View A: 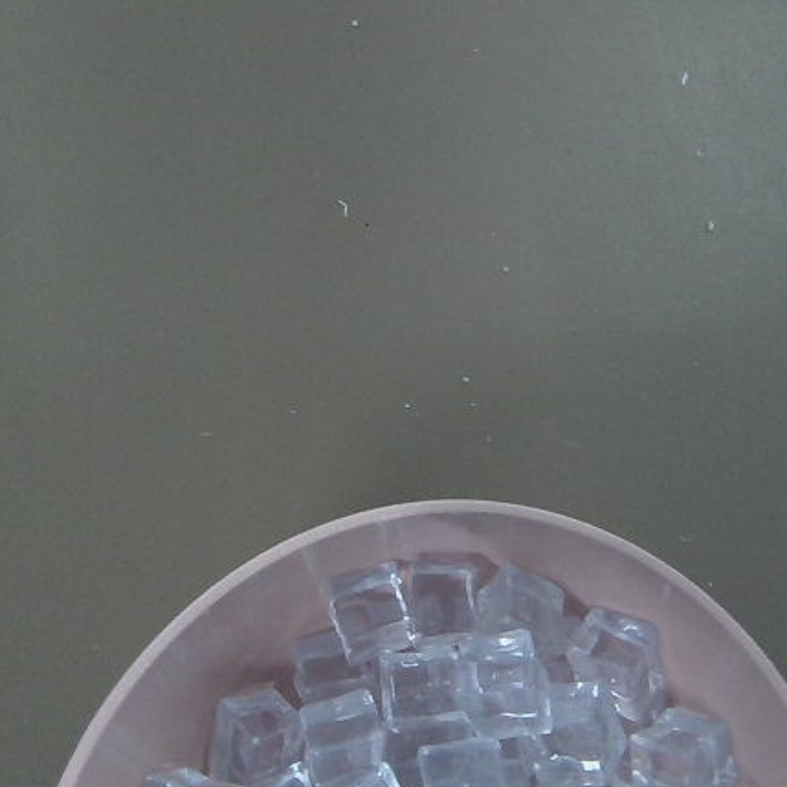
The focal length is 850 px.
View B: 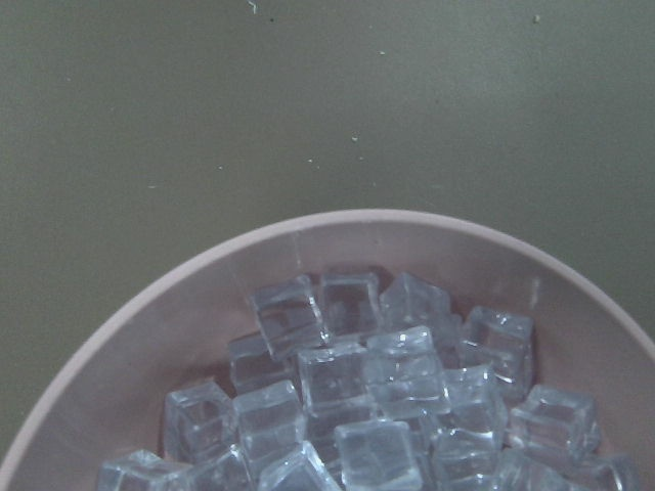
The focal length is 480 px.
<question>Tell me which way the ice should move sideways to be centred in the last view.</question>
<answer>Right</answer>
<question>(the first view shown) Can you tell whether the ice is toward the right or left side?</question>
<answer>Right</answer>
